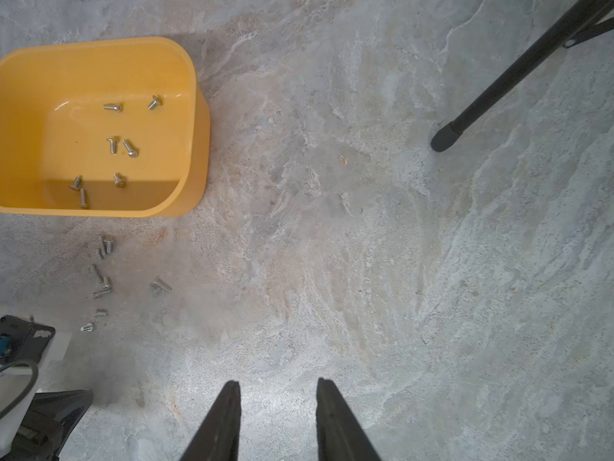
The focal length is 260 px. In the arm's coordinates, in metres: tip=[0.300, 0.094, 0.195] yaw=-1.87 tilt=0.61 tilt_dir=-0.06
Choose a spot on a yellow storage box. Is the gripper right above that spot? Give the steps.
Yellow storage box: pixel (88, 48)
Going straight down, the gripper lands at: (307, 317)
Offset right in the image ≈ -0.216 m
Offset up in the image ≈ 0.253 m
Image right, in the arm's axes = (cos(yaw), sin(yaw)) = (cos(-1.87), sin(-1.87)) = (-0.295, -0.956)
Image up, in the arm's axes = (-sin(yaw), cos(yaw)) = (0.956, -0.295)
Move = offset right * image right + offset up * image up = -0.216 * (-0.295, -0.956) + 0.253 * (0.956, -0.295) = (0.306, 0.132) m
Goal = tip + move = (0.300, 0.094) + (0.306, 0.132) = (0.606, 0.226) m
Distance to move = sqrt(0.306^2 + 0.132^2) = 0.333 m
Lined up (within 0.02 m)? 0.333 >= 0.02, so no
